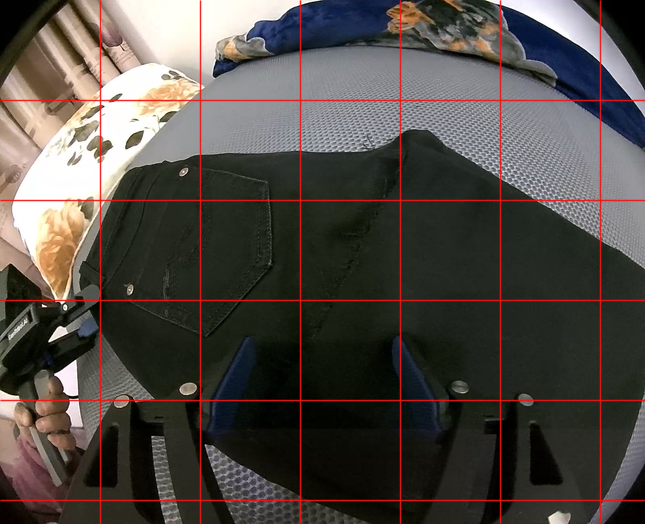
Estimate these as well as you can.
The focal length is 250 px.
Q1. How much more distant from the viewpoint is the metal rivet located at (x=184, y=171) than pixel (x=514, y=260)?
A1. 7 cm

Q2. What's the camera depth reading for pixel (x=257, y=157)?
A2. 18 cm

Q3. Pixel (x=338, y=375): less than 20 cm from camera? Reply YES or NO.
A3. YES

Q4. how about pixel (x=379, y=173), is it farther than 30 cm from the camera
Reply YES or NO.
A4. NO

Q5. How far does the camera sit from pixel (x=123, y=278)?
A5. 17 cm

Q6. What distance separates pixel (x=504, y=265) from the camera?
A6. 11 cm

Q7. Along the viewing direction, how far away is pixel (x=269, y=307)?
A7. 14 cm

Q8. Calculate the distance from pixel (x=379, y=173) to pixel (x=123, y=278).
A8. 23 cm

